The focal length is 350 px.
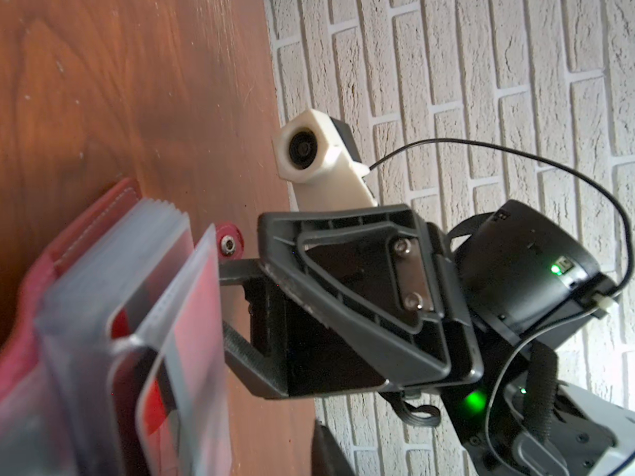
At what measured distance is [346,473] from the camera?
0.243ft

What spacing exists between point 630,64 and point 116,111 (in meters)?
0.71

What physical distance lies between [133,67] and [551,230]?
21.3cm

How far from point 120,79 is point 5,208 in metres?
0.07

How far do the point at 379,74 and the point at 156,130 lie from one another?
526 millimetres

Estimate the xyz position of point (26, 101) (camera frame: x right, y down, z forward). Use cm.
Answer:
(-7.2, -3.2, 7.6)

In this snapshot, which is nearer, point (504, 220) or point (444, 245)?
point (444, 245)

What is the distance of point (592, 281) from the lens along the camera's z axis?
0.650 ft

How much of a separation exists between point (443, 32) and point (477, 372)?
0.57m

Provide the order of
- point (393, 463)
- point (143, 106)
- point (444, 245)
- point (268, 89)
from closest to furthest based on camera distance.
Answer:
point (143, 106) < point (444, 245) < point (268, 89) < point (393, 463)

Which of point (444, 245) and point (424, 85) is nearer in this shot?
point (444, 245)

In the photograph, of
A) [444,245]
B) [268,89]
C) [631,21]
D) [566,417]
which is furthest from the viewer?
[631,21]

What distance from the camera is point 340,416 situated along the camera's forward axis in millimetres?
657

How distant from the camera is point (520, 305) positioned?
20.1 cm

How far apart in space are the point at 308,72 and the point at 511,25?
309 mm

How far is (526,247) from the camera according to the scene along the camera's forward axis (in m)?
0.20

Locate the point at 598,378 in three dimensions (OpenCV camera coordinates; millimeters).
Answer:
(431, 207, 614)

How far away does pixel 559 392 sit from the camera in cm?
27.6

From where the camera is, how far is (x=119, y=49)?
121 mm

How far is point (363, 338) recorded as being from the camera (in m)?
0.12

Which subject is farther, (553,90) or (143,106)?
(553,90)

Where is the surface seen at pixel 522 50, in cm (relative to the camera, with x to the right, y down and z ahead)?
(30.0, -26.4, 58.3)

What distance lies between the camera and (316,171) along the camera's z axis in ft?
0.64
